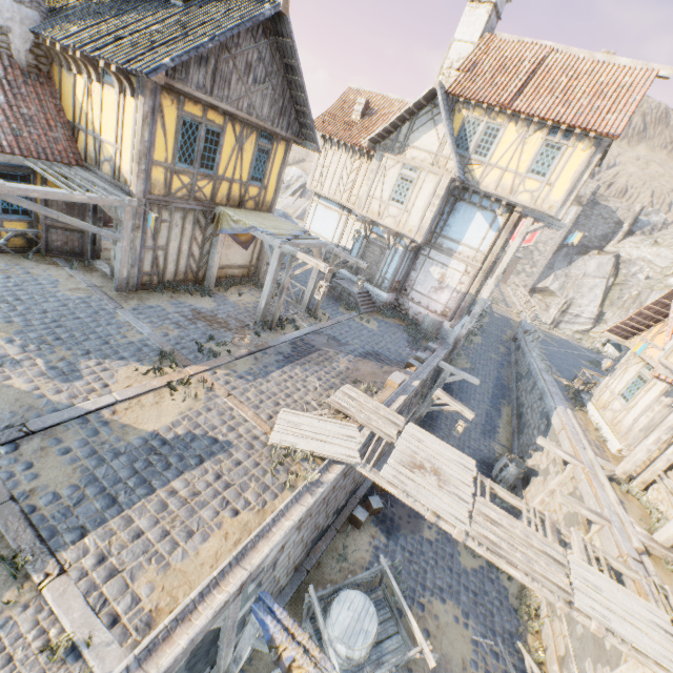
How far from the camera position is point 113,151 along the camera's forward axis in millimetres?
9531

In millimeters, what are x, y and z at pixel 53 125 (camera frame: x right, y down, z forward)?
(-8317, -6187, 9875)

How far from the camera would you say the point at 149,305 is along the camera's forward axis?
1048 cm

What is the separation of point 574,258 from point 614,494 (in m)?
44.4

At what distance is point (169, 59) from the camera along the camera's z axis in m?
7.67

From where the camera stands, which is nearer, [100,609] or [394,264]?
[100,609]

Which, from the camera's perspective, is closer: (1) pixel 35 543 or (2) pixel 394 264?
(1) pixel 35 543

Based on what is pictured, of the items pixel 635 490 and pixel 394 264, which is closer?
pixel 635 490

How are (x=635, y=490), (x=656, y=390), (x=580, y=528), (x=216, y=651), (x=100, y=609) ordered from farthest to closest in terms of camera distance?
1. (x=656, y=390)
2. (x=635, y=490)
3. (x=580, y=528)
4. (x=216, y=651)
5. (x=100, y=609)

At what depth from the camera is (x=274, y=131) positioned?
11812 mm

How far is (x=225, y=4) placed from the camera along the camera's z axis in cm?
921

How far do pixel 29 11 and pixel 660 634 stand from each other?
814 inches

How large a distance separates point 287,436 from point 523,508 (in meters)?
5.97

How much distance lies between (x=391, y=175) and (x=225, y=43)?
9.11 m

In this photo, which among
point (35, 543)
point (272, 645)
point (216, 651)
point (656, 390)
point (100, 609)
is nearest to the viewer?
point (100, 609)

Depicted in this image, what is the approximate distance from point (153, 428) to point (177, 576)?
9.37 ft

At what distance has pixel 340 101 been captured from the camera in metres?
19.6

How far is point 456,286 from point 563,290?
120ft

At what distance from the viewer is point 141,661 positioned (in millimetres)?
3873

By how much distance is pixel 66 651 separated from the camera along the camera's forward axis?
12.4ft

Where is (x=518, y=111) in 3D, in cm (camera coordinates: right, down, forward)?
(713, -877, 1315)

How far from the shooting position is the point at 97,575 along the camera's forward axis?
4418 millimetres

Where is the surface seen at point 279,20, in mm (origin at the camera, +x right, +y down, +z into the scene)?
(-1638, -9031, 9617)
